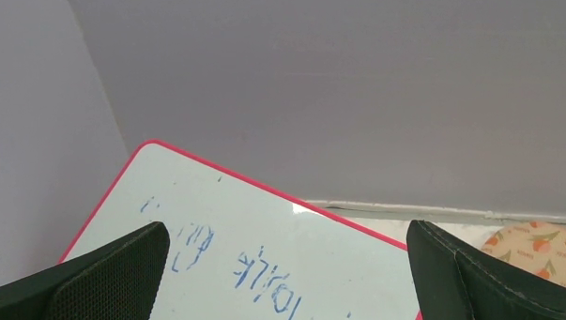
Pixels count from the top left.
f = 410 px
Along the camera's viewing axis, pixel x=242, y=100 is 621 mm out.
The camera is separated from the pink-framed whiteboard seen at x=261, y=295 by 420 mm.
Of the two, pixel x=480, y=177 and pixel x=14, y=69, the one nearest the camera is pixel x=14, y=69.
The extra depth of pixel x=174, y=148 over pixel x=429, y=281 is 427 mm.
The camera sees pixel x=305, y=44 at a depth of 548 mm.
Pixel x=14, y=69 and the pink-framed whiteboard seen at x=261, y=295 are 382 mm apart.
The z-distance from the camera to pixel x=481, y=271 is 90 mm.
